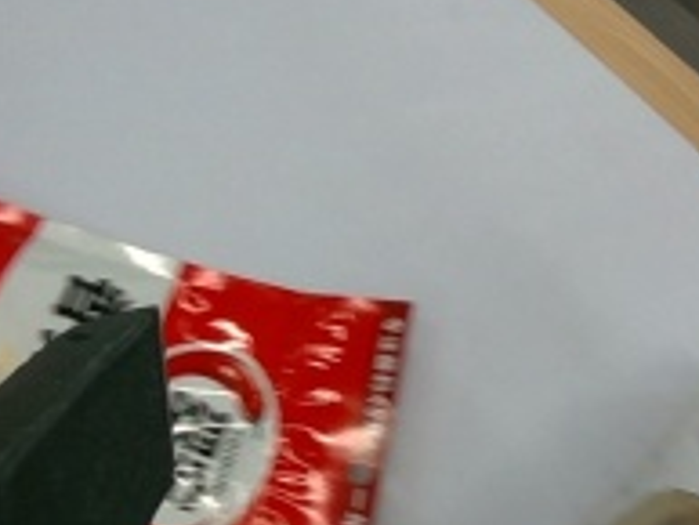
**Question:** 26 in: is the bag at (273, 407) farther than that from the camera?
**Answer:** no

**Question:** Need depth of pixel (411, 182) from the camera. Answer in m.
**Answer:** about 0.394 m

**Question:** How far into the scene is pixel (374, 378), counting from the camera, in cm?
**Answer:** about 31.2 cm

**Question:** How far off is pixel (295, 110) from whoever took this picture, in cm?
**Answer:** about 40.5 cm

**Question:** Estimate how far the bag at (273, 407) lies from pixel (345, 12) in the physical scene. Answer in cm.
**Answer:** about 24.8 cm

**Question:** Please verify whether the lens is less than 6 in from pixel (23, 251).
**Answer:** no

